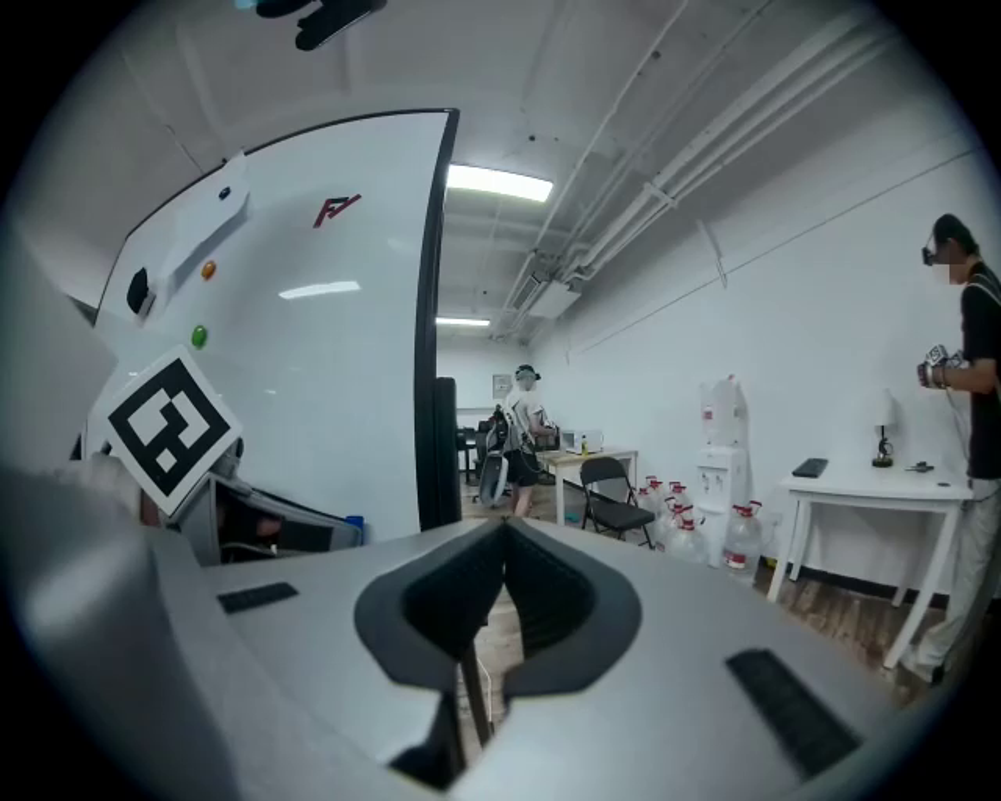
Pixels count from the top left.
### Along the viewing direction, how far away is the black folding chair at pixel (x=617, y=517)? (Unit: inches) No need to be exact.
63

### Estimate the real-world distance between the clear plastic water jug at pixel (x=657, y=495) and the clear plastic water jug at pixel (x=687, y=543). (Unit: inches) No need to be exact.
30

